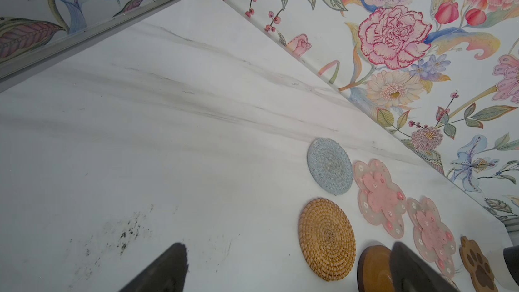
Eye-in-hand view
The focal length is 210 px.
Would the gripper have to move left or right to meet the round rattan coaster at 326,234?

Right

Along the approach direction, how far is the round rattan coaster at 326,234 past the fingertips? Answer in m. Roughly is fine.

0.16m

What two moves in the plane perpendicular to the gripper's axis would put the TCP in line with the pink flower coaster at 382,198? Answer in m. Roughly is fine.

Right: 0.20m, down: 0.21m

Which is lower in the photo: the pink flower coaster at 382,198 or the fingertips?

The fingertips

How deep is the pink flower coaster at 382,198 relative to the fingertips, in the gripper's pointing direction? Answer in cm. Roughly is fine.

27cm

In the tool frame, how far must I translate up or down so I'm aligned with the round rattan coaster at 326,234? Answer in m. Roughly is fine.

Down: 0.18m

